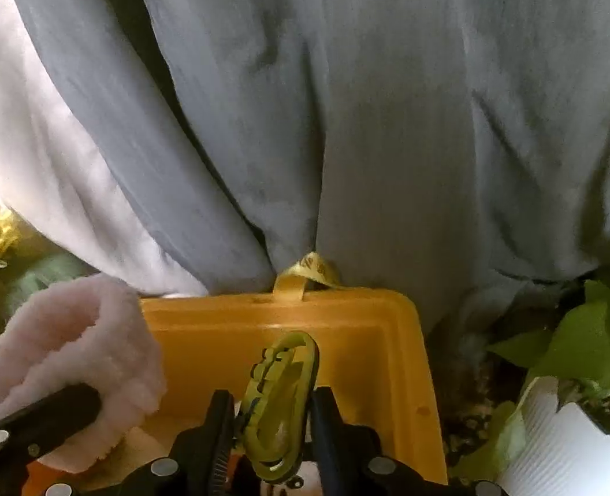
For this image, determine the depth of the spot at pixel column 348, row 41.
Around 5.8 in.
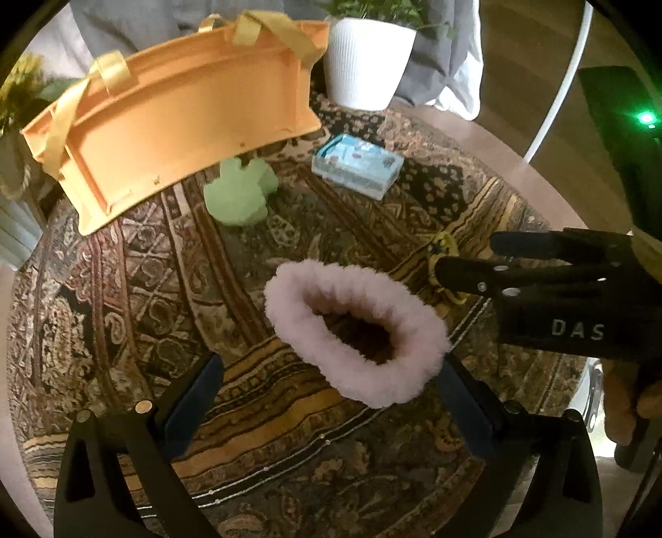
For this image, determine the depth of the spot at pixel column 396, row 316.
Around 4.4 in.
